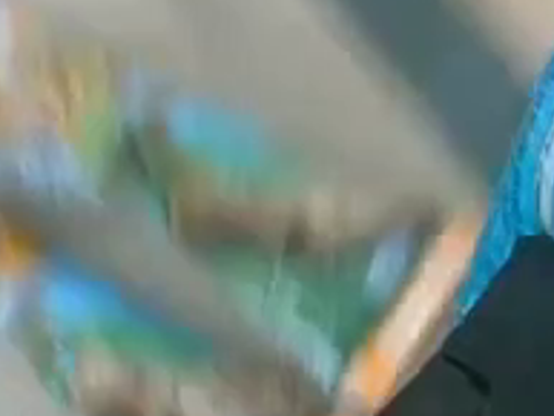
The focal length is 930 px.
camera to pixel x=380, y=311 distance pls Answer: 19.2 cm
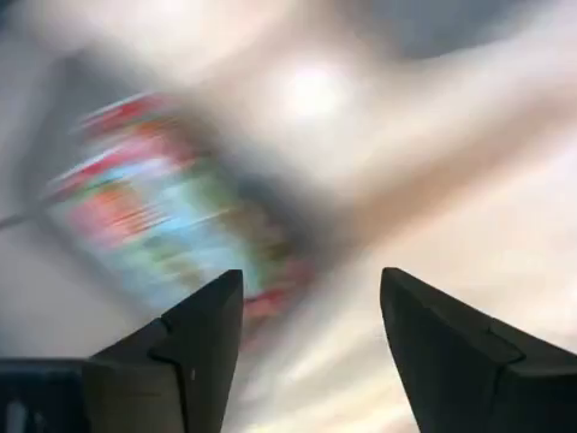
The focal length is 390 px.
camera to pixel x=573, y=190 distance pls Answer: 20.1 cm
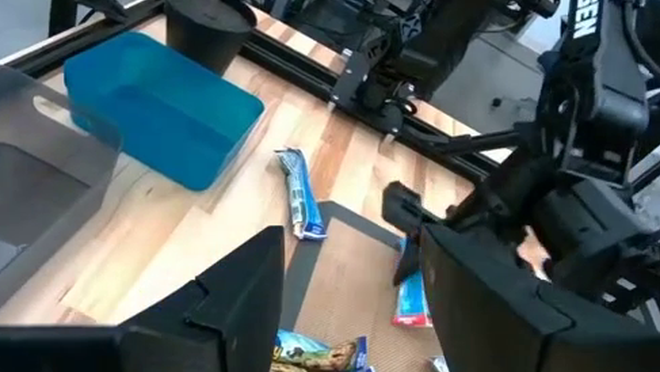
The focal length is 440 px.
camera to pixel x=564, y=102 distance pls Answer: 35.4 cm
